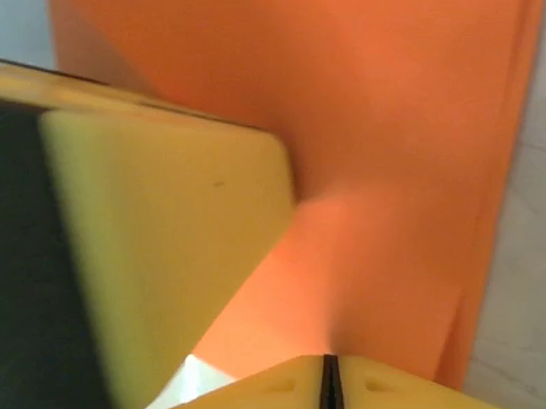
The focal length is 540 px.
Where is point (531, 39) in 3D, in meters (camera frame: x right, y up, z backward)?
(0.030, 0.019, -0.059)

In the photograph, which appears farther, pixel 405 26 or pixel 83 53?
pixel 83 53

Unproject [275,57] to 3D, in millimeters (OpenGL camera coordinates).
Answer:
(0, 22, -81)

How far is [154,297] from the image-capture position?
0.206ft

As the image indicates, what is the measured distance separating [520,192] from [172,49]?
62 mm

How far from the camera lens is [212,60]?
0.295ft

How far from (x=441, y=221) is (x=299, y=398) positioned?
31 mm

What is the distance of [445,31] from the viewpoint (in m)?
0.064

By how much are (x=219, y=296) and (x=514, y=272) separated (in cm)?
4.0

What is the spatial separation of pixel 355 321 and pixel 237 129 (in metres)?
0.038

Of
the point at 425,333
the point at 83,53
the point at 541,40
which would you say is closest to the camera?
the point at 541,40

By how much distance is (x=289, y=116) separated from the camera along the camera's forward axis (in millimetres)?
84

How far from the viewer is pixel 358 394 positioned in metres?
0.075

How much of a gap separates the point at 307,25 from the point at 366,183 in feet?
0.079

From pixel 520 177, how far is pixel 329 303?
39mm

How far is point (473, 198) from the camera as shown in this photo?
7.0 cm

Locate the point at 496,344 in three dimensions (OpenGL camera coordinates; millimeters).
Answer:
(33, -20, -77)

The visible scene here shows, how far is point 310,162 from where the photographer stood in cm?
8.4

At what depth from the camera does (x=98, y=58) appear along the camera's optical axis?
10.8cm

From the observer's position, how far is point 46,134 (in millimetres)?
53

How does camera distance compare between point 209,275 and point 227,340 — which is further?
point 227,340

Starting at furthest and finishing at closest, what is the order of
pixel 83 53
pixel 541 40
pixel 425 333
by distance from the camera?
pixel 83 53, pixel 425 333, pixel 541 40

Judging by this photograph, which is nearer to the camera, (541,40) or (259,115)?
(541,40)
